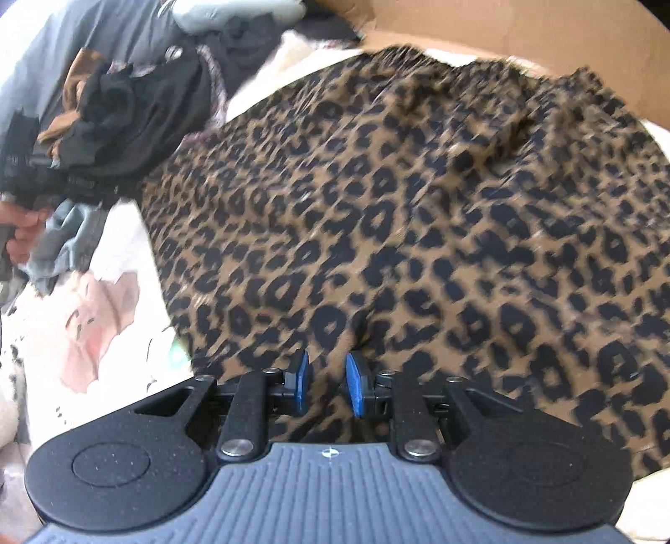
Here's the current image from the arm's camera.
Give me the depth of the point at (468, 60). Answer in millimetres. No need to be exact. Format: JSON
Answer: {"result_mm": 295}
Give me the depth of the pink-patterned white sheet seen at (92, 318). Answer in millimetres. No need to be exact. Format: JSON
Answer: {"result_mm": 284}
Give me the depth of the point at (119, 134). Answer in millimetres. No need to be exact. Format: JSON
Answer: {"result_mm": 314}
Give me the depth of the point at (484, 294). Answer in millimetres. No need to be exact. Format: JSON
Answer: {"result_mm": 154}
